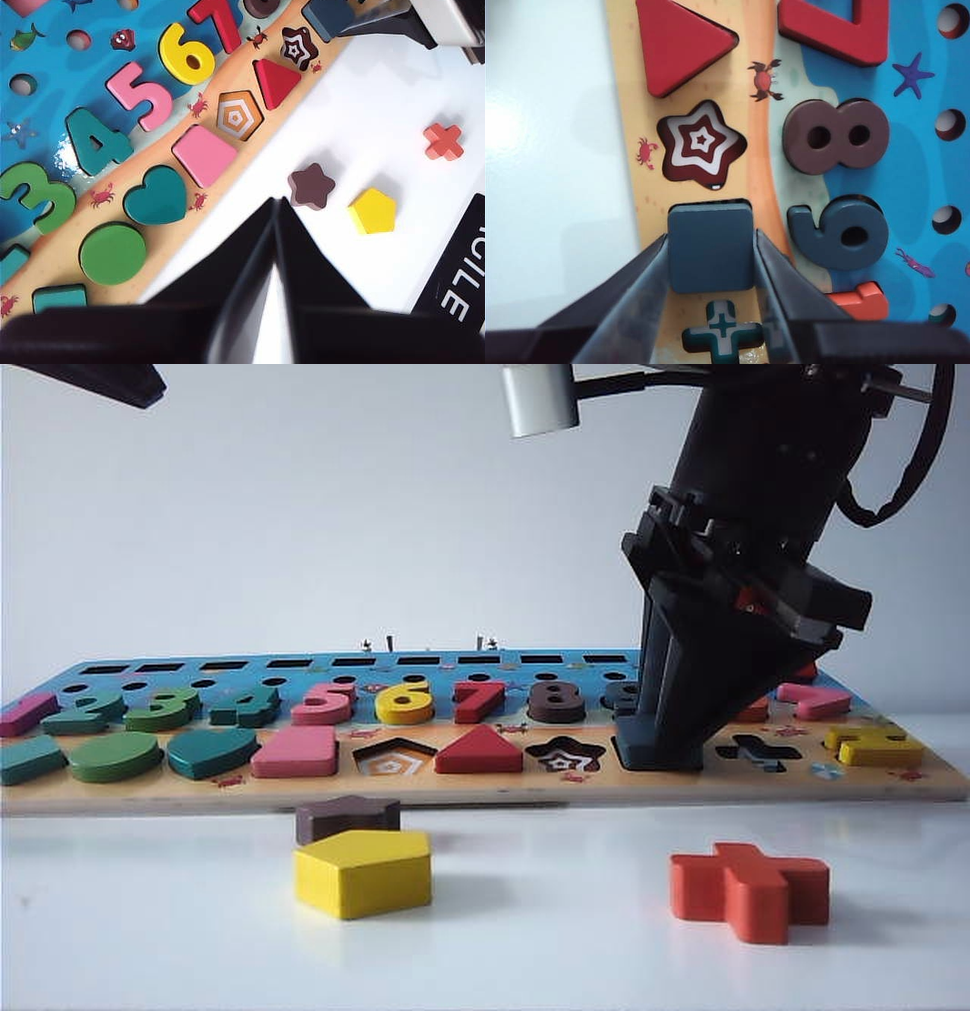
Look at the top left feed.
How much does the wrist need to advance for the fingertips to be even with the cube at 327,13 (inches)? 8.8
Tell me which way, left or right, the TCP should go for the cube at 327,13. right
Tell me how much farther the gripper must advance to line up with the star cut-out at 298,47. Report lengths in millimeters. 209
